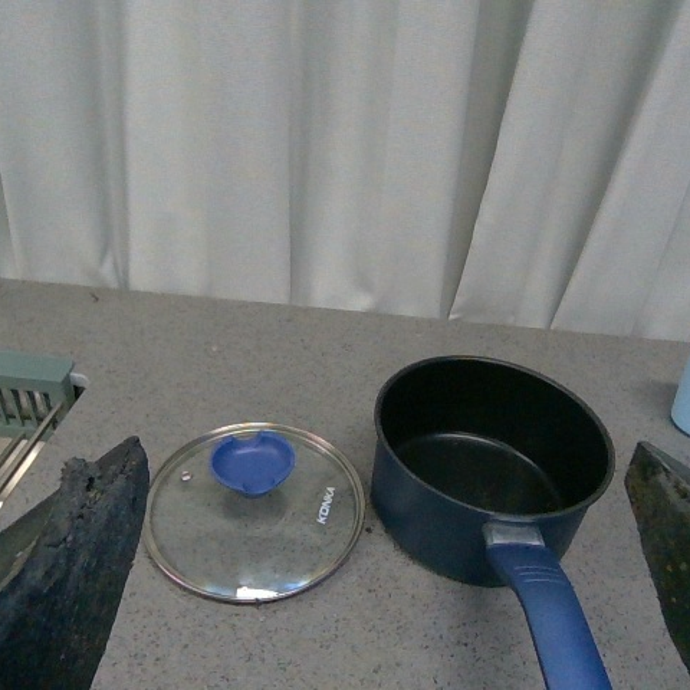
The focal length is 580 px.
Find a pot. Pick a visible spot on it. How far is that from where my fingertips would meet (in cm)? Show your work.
Where the fingertips would meet: at (388, 458), depth ≈ 10.2 cm
Pot: at (495, 460), depth ≈ 50.2 cm
Ahead = object depth - fingertip depth = 50.2 - 10.2 = 40.0 cm
Right of the fingertips ≈ 13.4 cm
Down from the fingertips ≈ 7.5 cm
Straight-line distance = √(ahead² + right² + down²) = √(40.0² + 13.4² + 7.5²) = 42.8 cm
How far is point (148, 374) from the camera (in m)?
0.59
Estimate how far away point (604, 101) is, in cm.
58.3
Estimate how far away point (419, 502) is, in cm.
38.1
